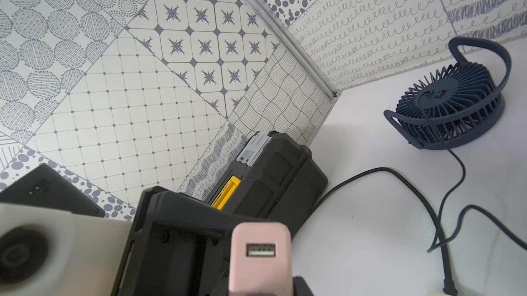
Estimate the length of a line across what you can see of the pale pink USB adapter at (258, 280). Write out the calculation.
True size ≈ 2.4 cm
Edge pixels: (228, 280), (292, 282)
Apparent size = √((292 − 228)² + (282 − 280)²) = 64 px
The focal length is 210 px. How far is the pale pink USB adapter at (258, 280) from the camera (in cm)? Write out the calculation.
Distance = focal length × true size ÷ apparent size = 210 × 2.4 ÷ 64 = 7.9 cm
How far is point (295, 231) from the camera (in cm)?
51.0
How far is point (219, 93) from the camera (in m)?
0.663
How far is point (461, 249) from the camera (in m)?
0.277
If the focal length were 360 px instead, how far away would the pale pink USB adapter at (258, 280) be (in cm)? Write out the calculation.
Distance = focal length × true size ÷ apparent size = 360 × 2.4 ÷ 64 = 13.5 cm
